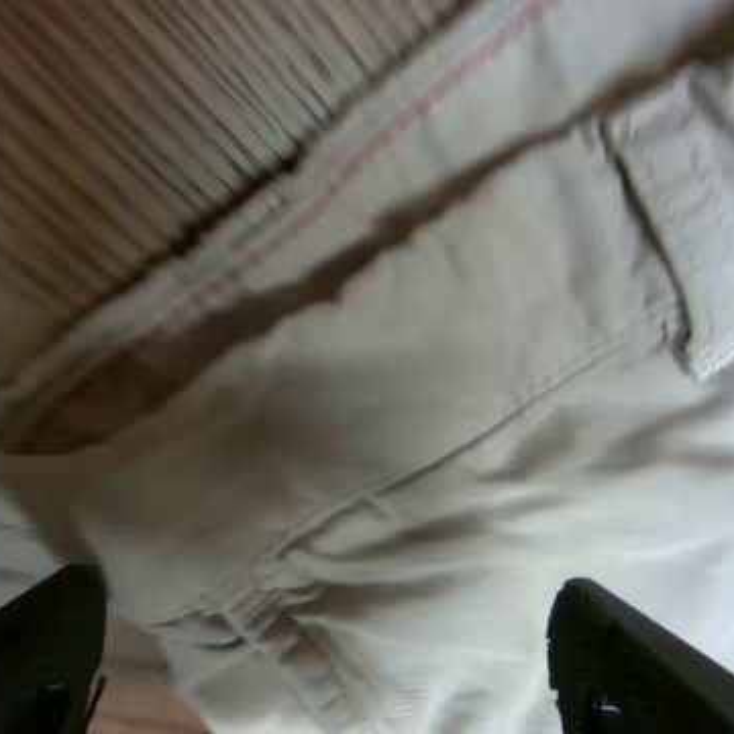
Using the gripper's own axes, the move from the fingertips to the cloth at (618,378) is 0.052 metres to the right, 0.019 metres up and 0.035 metres forward.
